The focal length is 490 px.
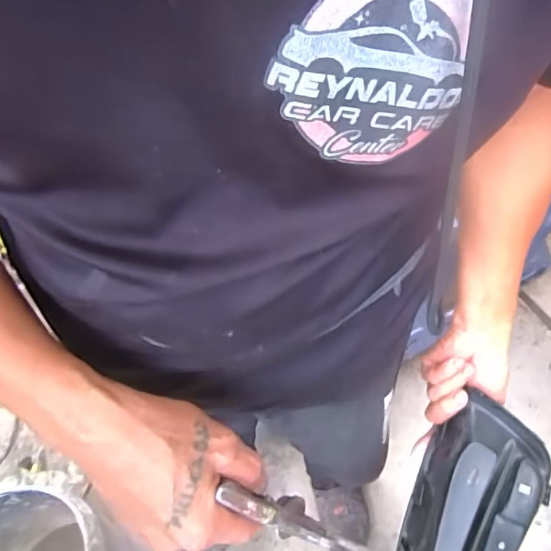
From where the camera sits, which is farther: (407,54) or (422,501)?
(422,501)

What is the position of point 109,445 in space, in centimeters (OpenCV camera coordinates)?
(-8.8, 9.3, 28.7)

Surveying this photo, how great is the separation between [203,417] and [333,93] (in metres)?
0.214

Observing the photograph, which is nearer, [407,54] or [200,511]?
[407,54]

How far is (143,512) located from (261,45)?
263mm

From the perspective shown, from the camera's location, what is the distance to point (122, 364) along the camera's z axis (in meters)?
0.335

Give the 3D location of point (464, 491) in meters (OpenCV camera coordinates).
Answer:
(0.191, 0.216, 0.468)

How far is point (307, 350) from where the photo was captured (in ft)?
1.116

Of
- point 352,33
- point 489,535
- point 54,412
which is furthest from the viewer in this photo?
point 489,535

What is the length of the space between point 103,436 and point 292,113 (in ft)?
0.672

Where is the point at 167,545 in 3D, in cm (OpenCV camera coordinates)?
(-6.1, 16.0, 30.4)

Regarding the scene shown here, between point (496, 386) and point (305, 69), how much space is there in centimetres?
41.3

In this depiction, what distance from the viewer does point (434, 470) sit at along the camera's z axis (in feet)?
1.675

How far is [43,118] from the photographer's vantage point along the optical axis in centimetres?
20.0

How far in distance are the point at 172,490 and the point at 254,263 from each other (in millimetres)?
143

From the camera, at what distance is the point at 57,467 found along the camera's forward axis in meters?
1.275

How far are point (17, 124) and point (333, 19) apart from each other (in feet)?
0.414

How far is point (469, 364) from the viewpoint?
479 millimetres

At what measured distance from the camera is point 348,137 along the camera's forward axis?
0.198m

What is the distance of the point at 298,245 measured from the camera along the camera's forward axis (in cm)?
24.6

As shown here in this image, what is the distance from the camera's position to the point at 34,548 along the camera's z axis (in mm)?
1035

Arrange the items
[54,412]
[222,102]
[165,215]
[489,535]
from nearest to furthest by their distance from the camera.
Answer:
[222,102] → [165,215] → [54,412] → [489,535]

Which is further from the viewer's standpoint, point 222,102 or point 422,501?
point 422,501
